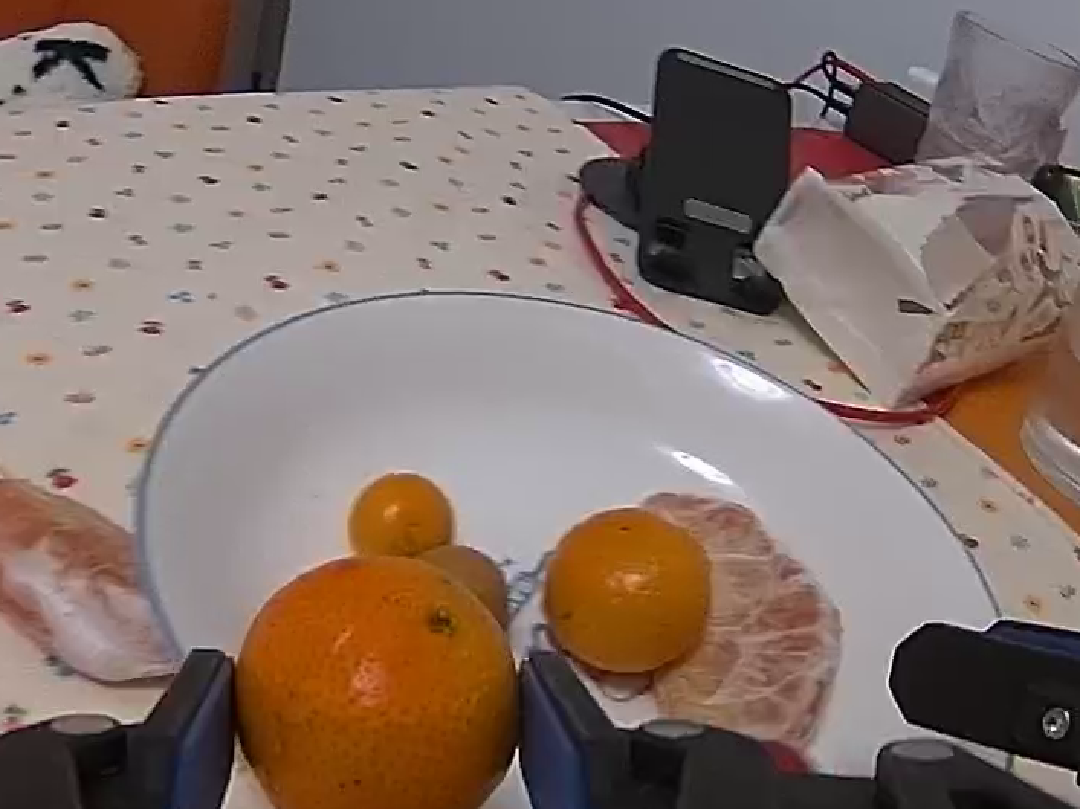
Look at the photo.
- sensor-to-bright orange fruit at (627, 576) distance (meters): 0.243
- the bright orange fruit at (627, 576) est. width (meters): 0.037
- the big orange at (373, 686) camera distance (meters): 0.135
